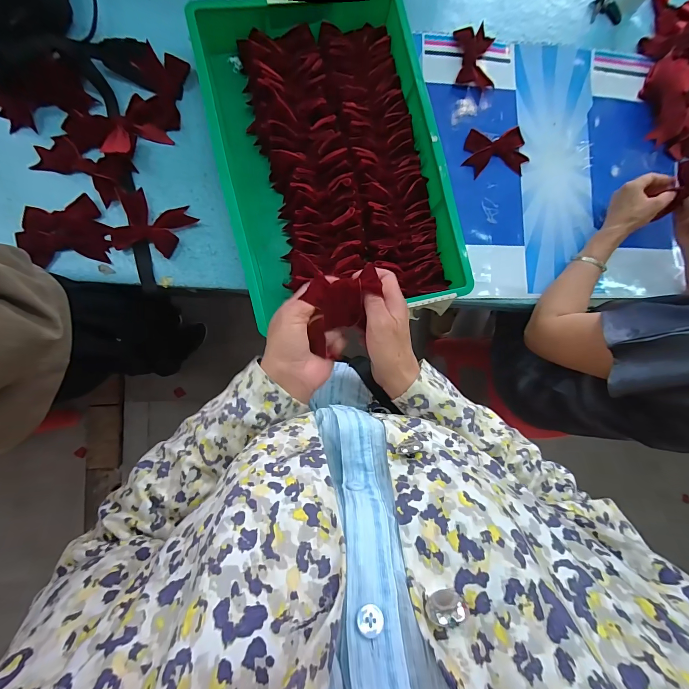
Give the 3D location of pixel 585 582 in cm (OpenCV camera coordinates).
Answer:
(12.8, 12.7, 17.0)

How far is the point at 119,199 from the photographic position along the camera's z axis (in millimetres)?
546

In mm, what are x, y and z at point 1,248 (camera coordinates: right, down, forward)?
(-342, -95, 319)

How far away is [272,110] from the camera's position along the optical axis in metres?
0.556

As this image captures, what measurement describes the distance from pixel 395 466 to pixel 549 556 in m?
0.098

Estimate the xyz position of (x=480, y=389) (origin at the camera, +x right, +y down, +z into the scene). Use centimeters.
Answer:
(44.5, 14.9, 105.3)

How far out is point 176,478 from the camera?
0.905 ft

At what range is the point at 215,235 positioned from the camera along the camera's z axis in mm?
575

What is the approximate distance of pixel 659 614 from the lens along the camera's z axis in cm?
16.2

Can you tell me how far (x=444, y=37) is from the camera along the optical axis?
2.155ft

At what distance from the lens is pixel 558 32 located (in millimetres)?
708

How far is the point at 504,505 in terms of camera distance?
0.200 metres

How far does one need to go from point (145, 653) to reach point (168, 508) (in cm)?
12.6

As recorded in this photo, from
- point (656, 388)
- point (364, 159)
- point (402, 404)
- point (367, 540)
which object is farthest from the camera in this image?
point (364, 159)

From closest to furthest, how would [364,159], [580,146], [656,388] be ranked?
[656,388], [364,159], [580,146]

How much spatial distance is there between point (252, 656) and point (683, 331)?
553 millimetres

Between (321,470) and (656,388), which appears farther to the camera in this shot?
(656,388)

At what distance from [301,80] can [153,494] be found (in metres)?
0.664

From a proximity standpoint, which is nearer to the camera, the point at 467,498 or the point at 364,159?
the point at 467,498

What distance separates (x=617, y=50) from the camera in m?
0.728

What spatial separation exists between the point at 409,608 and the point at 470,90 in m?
0.857

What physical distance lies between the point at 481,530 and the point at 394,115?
26.43 inches

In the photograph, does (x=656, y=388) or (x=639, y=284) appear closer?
(x=656, y=388)
